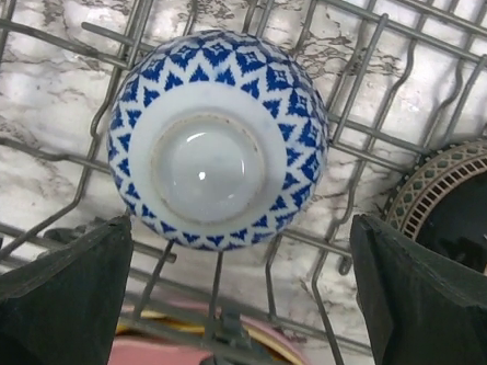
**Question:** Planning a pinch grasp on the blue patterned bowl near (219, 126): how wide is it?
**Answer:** ~3.9 inches

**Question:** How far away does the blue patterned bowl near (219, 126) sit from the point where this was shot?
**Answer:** ~6.8 inches

